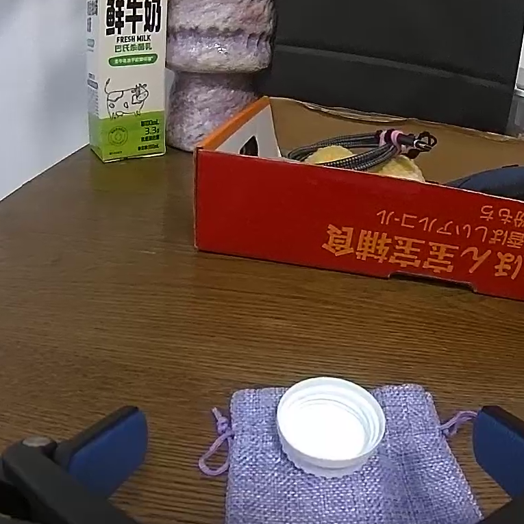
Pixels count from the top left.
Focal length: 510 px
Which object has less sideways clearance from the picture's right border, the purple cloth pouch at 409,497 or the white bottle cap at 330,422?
The purple cloth pouch
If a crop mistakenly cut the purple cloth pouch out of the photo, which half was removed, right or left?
Right
